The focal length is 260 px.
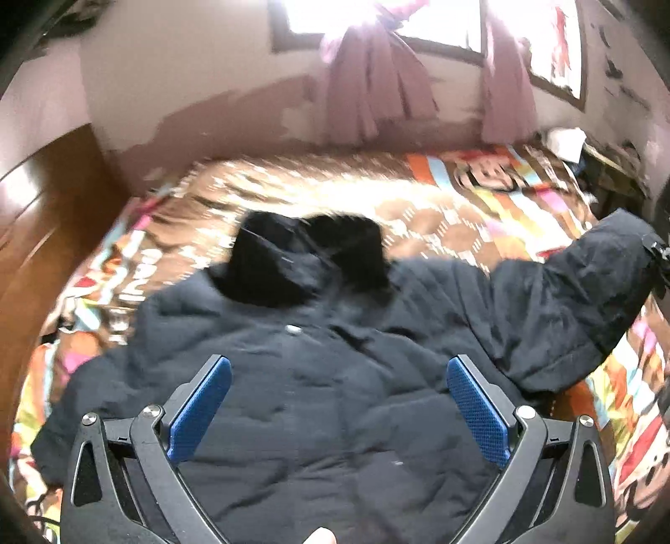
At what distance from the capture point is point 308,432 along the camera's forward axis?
0.226 meters

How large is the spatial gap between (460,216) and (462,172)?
491mm

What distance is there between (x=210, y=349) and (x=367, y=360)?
0.195 meters

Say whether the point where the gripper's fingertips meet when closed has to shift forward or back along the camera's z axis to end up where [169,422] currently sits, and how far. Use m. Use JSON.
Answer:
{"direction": "back", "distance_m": 0.070}

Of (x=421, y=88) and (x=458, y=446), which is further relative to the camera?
(x=421, y=88)

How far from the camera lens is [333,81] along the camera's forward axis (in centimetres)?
67.8

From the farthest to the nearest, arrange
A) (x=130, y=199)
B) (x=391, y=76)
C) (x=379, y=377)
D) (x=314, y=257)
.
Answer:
(x=130, y=199) > (x=391, y=76) > (x=314, y=257) > (x=379, y=377)

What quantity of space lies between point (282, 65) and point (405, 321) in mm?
955

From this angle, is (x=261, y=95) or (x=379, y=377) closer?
(x=379, y=377)

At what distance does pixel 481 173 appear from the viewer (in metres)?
0.757

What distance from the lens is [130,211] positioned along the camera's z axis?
0.796 meters

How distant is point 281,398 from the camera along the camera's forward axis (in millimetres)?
249

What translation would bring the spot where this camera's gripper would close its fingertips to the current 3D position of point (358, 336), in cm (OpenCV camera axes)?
(2.7, 3.5, 18.1)

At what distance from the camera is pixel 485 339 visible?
0.266m

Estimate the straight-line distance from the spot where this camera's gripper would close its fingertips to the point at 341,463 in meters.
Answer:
0.164

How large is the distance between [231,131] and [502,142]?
1158mm

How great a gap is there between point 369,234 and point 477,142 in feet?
3.265

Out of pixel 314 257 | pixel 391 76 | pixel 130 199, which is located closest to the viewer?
pixel 314 257

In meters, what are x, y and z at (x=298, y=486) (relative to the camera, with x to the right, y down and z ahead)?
(-0.037, 0.199, 0.182)

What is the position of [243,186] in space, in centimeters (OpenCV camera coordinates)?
(-26.1, -26.0, 63.3)

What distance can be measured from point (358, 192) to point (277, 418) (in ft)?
1.639

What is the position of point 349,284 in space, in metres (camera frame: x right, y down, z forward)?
(0.016, 0.006, 0.340)

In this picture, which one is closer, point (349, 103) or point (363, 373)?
point (363, 373)

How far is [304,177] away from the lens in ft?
2.365

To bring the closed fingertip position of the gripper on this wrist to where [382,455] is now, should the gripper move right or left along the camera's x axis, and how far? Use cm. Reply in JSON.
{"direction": "right", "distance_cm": 4.6}

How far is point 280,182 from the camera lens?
26.67 inches

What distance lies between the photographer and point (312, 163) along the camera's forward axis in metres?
0.786
